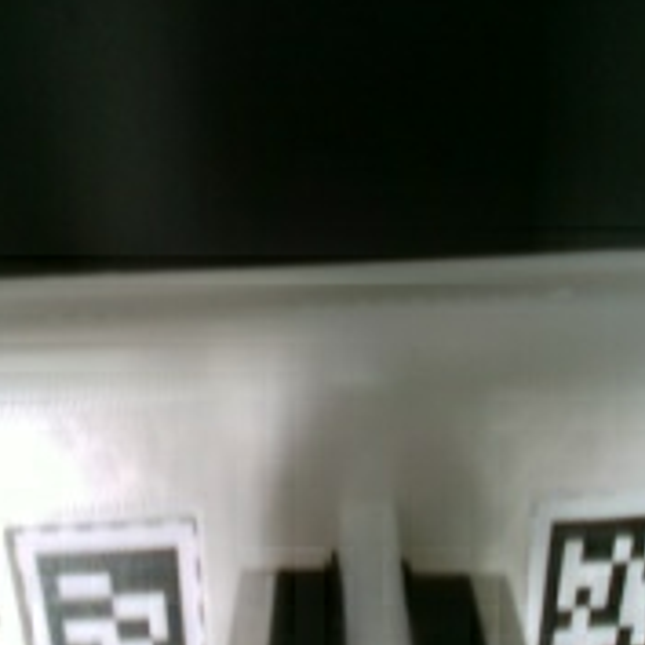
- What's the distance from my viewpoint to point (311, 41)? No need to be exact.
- approx. 0.12 m
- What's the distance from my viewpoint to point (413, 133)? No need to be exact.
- approx. 0.13 m
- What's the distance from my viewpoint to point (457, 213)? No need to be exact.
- approx. 0.13 m
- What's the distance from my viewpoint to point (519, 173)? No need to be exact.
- approx. 0.13 m
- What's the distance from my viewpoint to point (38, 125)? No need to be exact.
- approx. 0.13 m
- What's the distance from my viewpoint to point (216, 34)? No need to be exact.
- approx. 0.12 m
